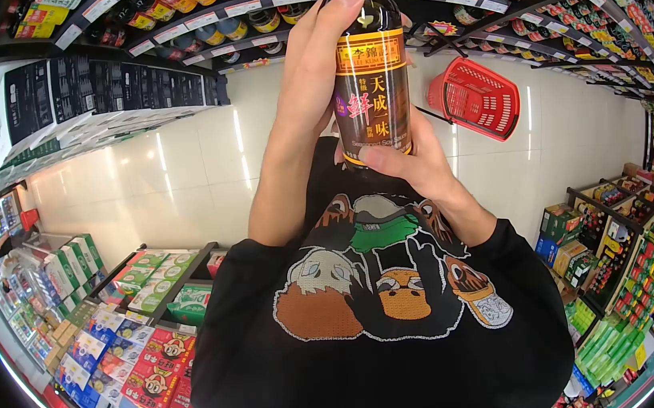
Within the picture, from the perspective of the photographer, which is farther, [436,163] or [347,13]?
[436,163]

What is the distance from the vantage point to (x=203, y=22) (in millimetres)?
447

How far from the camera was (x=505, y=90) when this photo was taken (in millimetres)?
878

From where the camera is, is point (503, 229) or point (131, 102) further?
point (131, 102)

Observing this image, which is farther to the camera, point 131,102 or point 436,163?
point 131,102

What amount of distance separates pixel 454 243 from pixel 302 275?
225 mm

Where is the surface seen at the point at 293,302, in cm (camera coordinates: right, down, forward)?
(-3.4, 10.0, 23.5)

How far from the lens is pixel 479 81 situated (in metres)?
0.931

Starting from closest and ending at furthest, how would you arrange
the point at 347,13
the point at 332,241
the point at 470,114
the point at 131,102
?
the point at 347,13, the point at 332,241, the point at 131,102, the point at 470,114

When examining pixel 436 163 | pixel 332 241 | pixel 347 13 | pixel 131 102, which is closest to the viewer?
pixel 347 13

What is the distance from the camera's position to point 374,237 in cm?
30.3

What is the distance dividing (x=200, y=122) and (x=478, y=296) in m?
1.470

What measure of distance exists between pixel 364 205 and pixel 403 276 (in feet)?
0.439

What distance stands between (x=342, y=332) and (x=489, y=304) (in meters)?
0.156

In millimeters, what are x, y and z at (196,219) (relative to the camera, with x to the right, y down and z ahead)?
(-909, 126, 1544)

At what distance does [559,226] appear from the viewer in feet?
3.918

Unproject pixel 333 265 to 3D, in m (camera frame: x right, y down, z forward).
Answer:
(0.006, 0.069, 0.272)

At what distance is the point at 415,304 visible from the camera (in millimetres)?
211

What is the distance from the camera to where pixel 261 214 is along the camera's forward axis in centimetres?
29.8

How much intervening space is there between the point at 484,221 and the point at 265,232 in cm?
29.7

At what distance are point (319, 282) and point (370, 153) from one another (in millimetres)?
145

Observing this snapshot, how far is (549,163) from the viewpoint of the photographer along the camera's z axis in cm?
122.3

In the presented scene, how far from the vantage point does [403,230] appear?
29.4 centimetres
